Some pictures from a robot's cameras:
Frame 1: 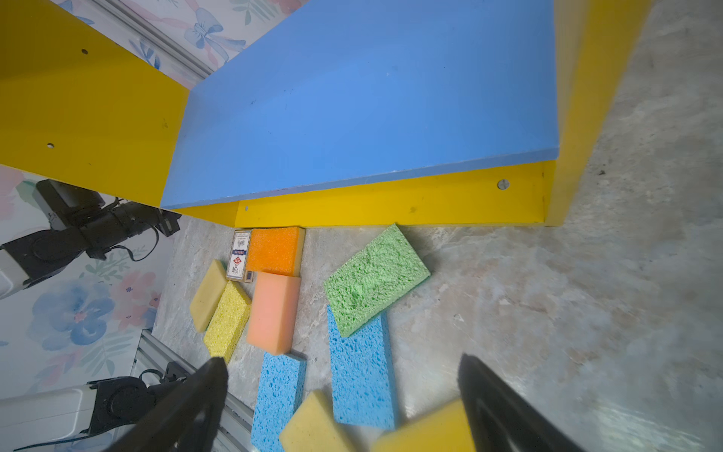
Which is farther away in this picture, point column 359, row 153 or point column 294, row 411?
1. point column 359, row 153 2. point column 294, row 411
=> 2. point column 294, row 411
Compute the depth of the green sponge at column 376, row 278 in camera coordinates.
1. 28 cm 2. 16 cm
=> 1. 28 cm
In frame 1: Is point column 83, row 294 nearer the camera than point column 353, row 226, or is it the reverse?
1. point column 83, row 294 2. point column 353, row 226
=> 2. point column 353, row 226
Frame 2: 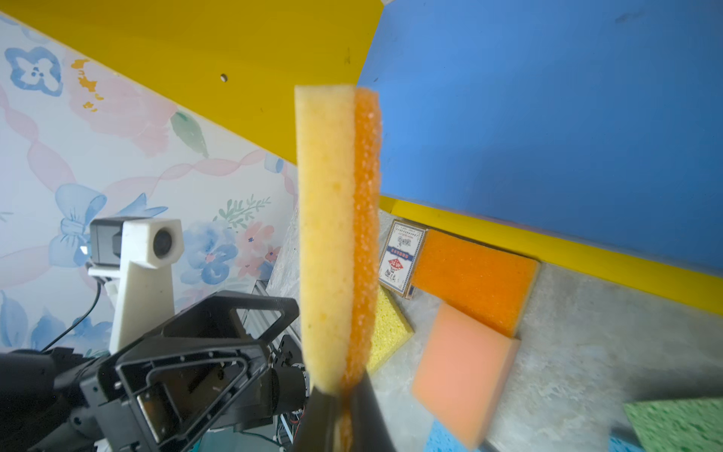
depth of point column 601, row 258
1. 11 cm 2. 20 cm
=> 2. 20 cm
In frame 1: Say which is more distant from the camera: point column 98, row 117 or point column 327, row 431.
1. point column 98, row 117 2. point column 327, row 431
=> 1. point column 98, row 117
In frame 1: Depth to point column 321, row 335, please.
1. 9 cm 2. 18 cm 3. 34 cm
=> 3. 34 cm
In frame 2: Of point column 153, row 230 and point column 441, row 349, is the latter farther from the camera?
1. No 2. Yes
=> 2. Yes
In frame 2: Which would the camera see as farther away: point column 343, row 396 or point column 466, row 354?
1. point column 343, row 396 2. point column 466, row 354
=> 2. point column 466, row 354
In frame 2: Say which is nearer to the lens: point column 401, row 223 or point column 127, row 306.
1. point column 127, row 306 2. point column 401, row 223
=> 1. point column 127, row 306
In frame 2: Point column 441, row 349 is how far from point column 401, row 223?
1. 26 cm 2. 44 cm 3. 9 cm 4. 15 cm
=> 4. 15 cm
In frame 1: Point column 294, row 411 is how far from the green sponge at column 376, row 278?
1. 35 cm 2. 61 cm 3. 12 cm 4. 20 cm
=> 4. 20 cm
